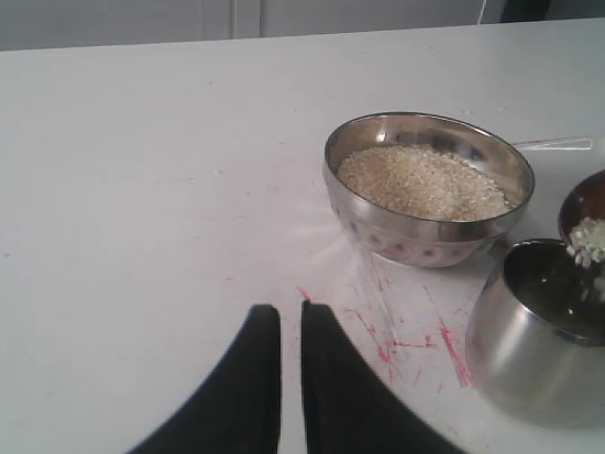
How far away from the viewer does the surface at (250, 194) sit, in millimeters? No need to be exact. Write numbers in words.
Four hundred eighty-nine millimetres
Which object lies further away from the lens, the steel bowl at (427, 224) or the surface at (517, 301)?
The steel bowl at (427, 224)
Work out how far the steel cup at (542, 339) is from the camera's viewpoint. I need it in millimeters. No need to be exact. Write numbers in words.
Two hundred ninety-six millimetres
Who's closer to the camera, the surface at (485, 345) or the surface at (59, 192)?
The surface at (485, 345)
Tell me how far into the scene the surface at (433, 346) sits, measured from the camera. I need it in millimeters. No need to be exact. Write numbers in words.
Three hundred seventy-four millimetres
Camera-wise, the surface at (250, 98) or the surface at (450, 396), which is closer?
The surface at (450, 396)
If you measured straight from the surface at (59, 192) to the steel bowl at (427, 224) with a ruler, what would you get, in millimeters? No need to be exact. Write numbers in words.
Three hundred eighteen millimetres
